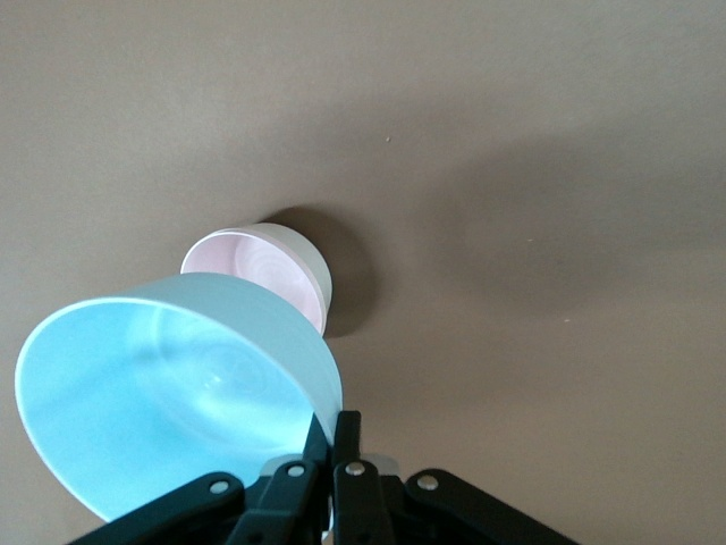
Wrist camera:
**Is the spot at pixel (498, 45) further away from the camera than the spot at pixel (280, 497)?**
Yep

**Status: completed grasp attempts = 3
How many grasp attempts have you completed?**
3 grasp attempts

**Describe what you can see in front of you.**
I see a light blue, cup-like container at my black gripper's fingertips, with a smaller pale pink one just behind it. Both are against a plain greyish-brown surface with soft shadows on it.

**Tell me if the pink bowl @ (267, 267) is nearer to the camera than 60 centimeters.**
Yep

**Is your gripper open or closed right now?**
My gripper looks closed, with its fingertips together at the rim of the blue container.

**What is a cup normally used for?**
A cup is normally used for holding drinks.

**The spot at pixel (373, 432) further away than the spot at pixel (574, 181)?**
Yep

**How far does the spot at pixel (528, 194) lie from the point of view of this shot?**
~29.0 centimeters

